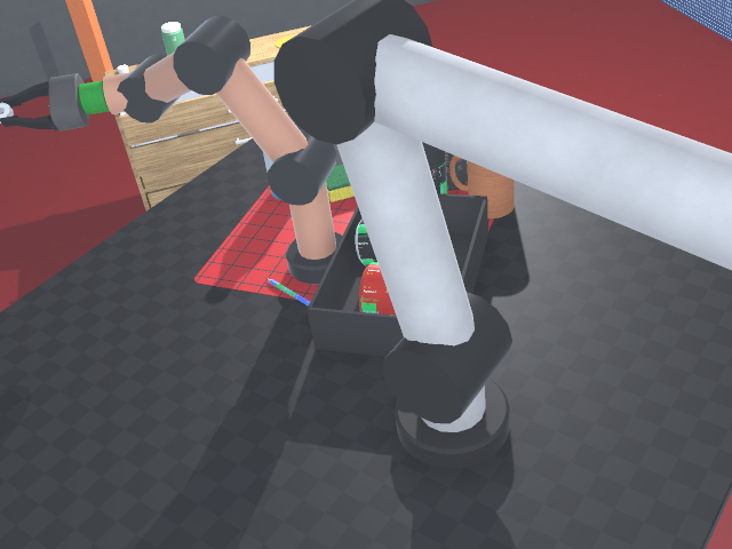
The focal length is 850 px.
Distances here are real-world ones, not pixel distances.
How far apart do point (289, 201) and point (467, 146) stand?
0.542 metres

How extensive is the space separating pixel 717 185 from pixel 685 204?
26 millimetres

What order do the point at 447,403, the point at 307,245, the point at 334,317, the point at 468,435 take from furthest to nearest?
the point at 307,245 → the point at 334,317 → the point at 468,435 → the point at 447,403

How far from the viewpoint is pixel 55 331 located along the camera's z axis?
4.273ft

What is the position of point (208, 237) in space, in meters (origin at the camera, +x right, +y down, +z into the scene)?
(-0.270, -0.064, 1.456)

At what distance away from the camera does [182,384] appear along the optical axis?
117.8 centimetres

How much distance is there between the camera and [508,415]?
1.026 m

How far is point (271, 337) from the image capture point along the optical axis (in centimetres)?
123.4

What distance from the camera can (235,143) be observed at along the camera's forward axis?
2.816 metres

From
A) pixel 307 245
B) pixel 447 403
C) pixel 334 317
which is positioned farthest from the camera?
pixel 307 245

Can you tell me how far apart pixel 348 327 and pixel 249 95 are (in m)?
0.347

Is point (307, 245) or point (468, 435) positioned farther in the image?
point (307, 245)

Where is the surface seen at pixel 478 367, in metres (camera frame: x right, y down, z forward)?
(0.126, 0.104, 0.944)

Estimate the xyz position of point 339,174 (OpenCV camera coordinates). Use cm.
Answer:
(-4.8, -17.9, 151.0)

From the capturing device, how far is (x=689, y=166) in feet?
2.089

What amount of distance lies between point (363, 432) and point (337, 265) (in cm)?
28.5

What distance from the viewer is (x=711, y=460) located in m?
0.980

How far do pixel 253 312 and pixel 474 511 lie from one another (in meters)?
0.484

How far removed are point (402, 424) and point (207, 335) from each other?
1.211 feet

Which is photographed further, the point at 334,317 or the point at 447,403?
the point at 334,317

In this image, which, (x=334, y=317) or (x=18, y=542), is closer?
(x=18, y=542)

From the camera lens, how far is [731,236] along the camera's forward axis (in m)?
0.622

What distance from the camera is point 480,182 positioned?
136.7 cm
